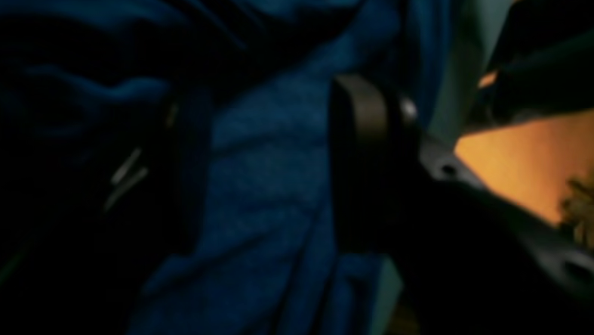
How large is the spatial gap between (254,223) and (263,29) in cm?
8.8

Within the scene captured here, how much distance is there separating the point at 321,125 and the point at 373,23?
73 millimetres

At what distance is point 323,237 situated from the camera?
18.8cm

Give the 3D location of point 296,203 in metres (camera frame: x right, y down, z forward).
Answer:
(-0.001, 0.016, 0.187)

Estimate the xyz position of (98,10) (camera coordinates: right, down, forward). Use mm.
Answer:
(-74, -58, 147)

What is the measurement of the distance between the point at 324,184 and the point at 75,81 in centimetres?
11.4

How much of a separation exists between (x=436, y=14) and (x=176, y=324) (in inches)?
8.49

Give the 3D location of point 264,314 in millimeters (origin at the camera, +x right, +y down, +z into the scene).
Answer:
(-14, 61, 173)

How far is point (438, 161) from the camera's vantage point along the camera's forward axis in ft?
0.258

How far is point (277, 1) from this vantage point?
0.191 m

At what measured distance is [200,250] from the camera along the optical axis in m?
0.163

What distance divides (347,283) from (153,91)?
117 millimetres

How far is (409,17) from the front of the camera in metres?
0.236

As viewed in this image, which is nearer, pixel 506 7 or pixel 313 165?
pixel 313 165

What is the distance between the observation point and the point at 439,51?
0.241m

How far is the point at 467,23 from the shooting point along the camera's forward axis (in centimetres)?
27.3

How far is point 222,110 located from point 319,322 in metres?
0.099

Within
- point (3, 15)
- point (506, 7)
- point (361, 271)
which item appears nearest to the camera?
point (3, 15)

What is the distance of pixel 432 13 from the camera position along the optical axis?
24.1 centimetres

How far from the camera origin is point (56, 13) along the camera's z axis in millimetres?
140

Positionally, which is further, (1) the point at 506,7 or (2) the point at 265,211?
(1) the point at 506,7

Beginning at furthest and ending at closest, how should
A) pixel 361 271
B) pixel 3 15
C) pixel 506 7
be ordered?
1. pixel 506 7
2. pixel 361 271
3. pixel 3 15
